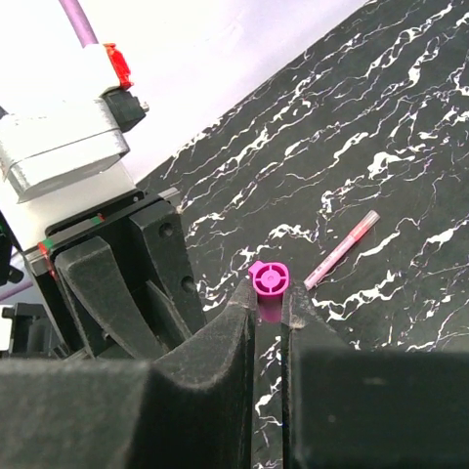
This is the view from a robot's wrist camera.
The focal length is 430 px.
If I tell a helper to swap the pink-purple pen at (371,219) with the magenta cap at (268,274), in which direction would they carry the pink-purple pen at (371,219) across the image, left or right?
left
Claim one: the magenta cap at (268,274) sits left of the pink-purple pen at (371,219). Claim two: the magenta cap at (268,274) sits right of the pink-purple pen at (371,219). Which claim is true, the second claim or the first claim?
the first claim
